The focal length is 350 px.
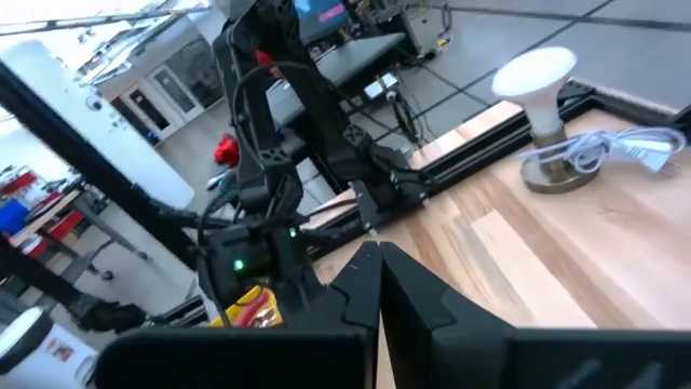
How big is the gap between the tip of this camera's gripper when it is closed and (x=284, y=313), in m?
0.342

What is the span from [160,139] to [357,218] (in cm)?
520.4

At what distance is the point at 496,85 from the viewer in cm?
44.2

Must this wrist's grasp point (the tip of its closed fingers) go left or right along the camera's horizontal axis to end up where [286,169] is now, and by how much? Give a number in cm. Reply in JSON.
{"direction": "left", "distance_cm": 8.2}

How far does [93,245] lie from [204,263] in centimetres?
436.8

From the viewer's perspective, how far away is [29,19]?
338.9 centimetres

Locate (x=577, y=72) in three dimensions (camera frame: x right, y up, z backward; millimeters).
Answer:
(1451, 771, -2172)

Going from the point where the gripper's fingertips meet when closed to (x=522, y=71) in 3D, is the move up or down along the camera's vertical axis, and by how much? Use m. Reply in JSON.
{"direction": "up", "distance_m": 0.173}

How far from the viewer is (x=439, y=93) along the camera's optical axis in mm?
2980

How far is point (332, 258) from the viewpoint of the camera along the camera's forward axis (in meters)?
0.648

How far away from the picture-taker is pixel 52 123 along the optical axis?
50.2 cm

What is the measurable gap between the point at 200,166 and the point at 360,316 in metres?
4.904

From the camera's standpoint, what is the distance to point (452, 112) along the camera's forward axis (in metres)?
2.613

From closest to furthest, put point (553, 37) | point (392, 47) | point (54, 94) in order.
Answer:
point (392, 47)
point (553, 37)
point (54, 94)

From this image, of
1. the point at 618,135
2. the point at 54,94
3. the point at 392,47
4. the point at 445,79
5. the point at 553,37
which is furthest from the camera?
the point at 54,94

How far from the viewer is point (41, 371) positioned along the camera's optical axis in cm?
213.0

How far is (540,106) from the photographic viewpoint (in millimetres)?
427

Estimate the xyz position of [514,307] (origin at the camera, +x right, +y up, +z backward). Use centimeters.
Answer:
(19.2, -12.6, -39.5)

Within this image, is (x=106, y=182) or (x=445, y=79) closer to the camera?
(x=106, y=182)

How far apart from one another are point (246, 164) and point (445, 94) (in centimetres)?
277.9

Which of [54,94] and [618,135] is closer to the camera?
[618,135]

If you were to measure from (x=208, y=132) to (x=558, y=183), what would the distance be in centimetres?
508.9

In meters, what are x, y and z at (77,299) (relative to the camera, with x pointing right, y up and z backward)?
(-0.503, -0.194, -0.651)

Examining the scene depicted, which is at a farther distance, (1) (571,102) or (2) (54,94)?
(2) (54,94)

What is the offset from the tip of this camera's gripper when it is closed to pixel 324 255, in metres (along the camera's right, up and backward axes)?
(-0.050, -0.094, -0.559)

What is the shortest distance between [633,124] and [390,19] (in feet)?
12.659

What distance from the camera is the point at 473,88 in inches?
108.34
